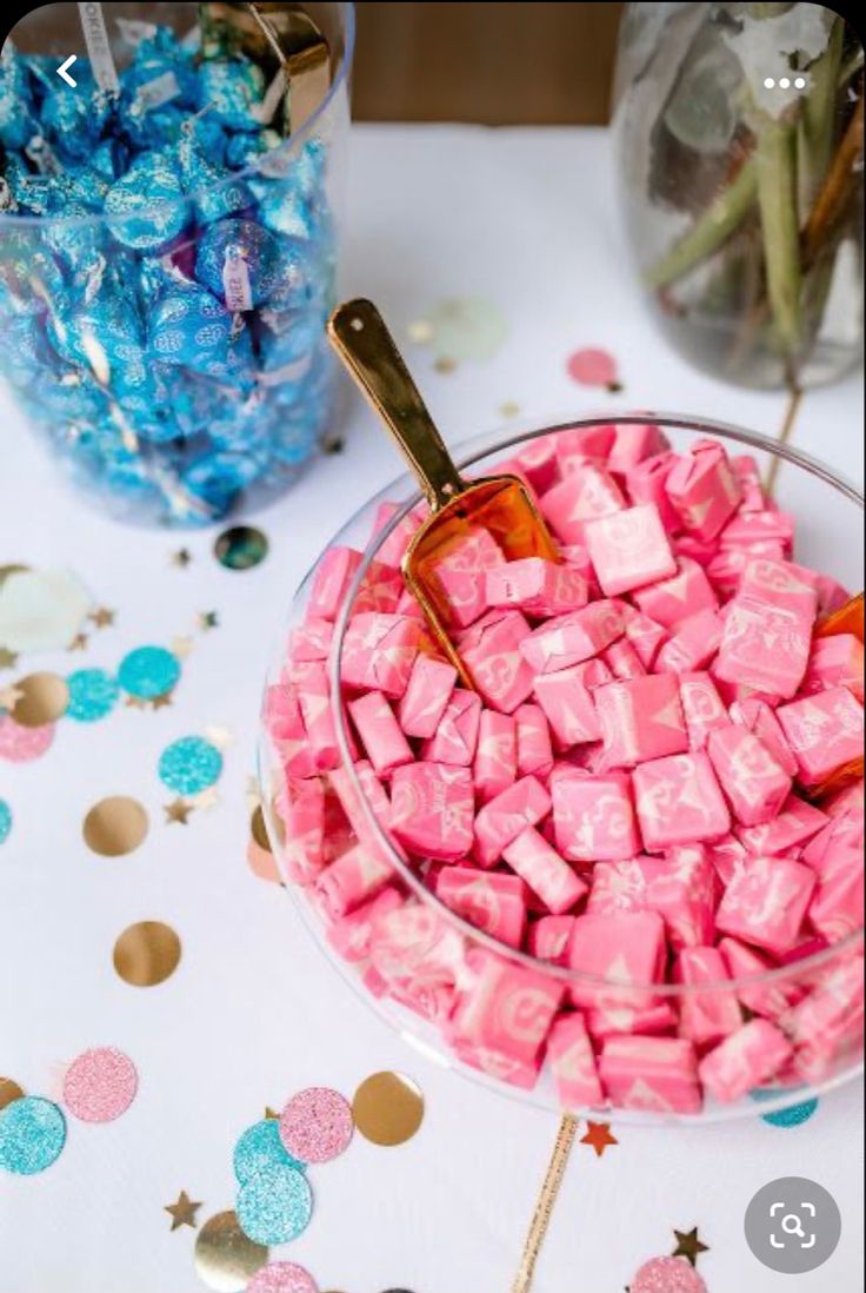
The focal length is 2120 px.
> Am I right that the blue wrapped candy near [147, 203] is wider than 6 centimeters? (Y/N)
N
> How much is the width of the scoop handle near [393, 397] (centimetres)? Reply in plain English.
A grasp on the scoop handle near [393, 397] requires a jaw opening of about 1.3 centimeters.
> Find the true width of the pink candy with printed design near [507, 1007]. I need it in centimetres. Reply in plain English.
The true width of the pink candy with printed design near [507, 1007] is 2.5 centimeters.
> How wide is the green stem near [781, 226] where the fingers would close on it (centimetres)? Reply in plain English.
The width of the green stem near [781, 226] is 1.1 centimeters.
